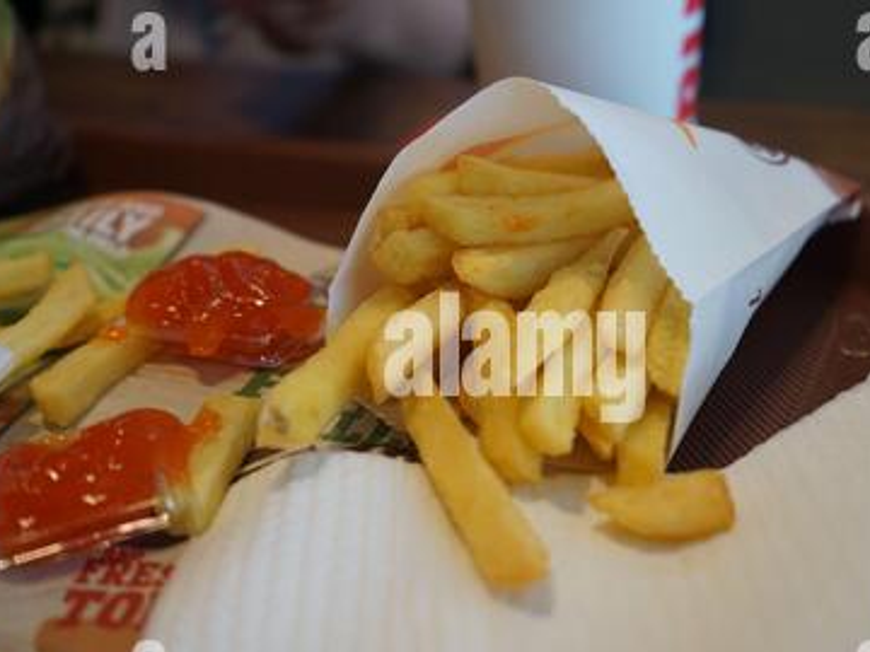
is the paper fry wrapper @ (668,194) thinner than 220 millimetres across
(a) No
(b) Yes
(b)
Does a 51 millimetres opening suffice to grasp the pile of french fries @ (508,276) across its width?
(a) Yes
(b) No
(b)
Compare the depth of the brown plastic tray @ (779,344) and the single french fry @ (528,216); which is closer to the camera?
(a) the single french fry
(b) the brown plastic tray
(a)
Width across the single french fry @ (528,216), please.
12 millimetres
